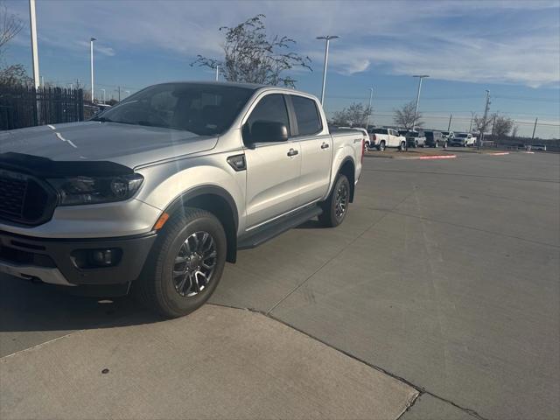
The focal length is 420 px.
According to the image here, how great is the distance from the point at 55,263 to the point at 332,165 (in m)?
3.99

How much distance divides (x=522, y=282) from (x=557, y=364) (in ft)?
5.93

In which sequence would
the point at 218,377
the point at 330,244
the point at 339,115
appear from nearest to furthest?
the point at 218,377, the point at 330,244, the point at 339,115

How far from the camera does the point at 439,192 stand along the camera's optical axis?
11.0 m

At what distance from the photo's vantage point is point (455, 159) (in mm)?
26672

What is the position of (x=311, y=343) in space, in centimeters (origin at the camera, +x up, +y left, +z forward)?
(-98, -23, 311)

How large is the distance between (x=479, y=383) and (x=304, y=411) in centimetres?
124

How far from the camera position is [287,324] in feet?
11.1

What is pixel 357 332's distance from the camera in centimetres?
333

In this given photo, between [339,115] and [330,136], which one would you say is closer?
[330,136]

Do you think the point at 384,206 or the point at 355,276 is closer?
the point at 355,276

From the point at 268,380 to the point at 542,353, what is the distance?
2180 millimetres

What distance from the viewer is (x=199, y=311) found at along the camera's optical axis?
11.4 ft

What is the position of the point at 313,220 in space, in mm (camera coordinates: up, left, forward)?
(-174, -537, 6762)

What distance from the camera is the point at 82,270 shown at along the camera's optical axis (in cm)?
272

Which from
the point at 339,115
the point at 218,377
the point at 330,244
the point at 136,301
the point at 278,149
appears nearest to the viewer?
the point at 218,377

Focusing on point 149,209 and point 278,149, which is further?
point 278,149

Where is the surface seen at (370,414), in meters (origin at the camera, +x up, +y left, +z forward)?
(-1.16, -0.52, 2.41)

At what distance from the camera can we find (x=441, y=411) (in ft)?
8.18

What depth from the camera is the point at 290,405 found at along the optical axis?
96.3 inches

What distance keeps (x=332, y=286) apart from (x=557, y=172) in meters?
22.6

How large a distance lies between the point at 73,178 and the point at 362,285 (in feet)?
9.32

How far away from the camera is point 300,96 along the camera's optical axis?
5.35 meters
